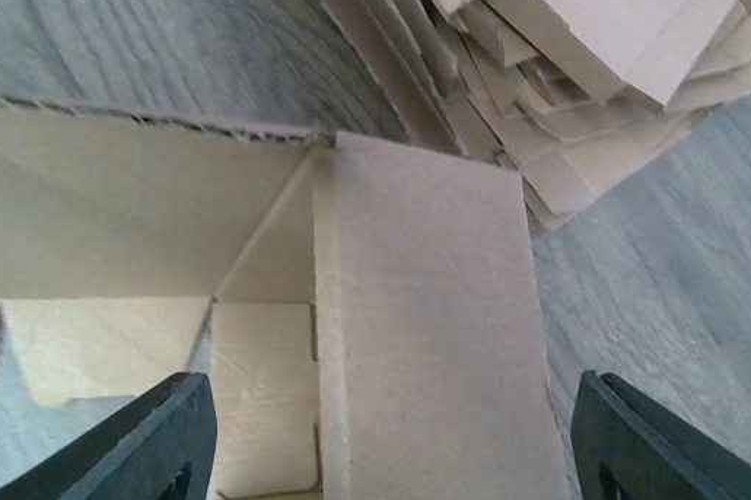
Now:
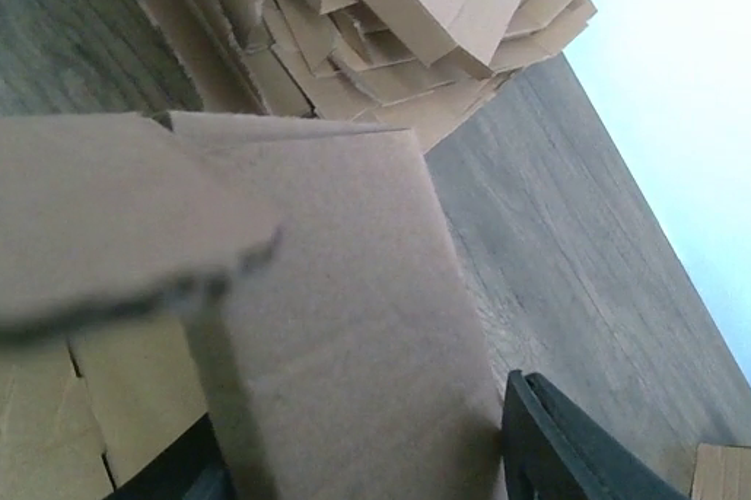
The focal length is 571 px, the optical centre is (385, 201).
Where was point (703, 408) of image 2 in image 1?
out of view
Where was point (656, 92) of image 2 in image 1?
out of view
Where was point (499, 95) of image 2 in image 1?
[694, 133]
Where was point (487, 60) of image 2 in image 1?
[665, 98]
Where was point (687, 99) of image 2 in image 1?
out of view
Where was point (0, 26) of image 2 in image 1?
[275, 92]
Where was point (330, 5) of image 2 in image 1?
[514, 59]
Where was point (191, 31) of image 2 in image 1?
[404, 86]
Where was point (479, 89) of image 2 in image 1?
[669, 127]
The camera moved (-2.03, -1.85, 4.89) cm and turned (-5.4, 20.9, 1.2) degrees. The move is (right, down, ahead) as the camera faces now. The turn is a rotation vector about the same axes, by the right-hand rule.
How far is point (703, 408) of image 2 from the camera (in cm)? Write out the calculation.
Match in image 1: out of view, so can't triangulate
Estimated depth ~ 53.2 cm
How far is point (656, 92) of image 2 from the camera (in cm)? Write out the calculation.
Match in image 1: out of view, so can't triangulate
Estimated depth ~ 54.9 cm
